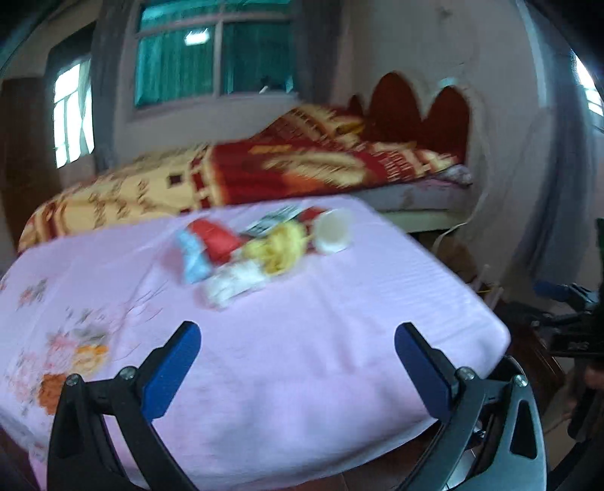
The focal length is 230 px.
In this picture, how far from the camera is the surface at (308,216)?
Roughly 37.2 centimetres.
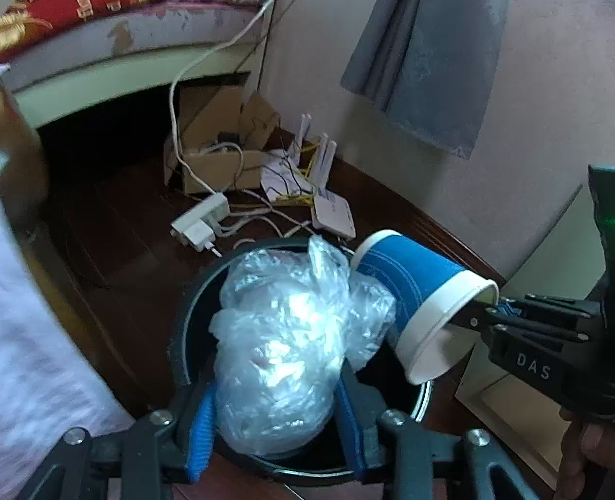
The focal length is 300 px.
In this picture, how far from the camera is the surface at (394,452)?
Roughly 6.0 centimetres.
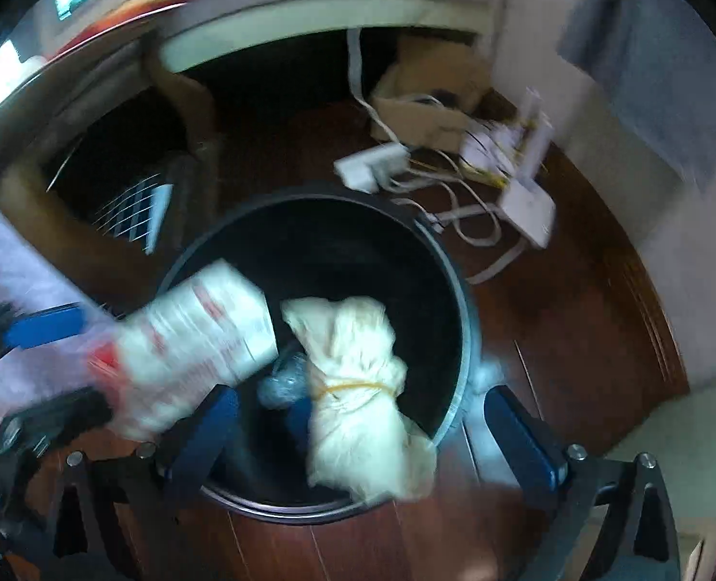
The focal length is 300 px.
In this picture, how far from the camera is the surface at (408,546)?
Roughly 28.7 centimetres.
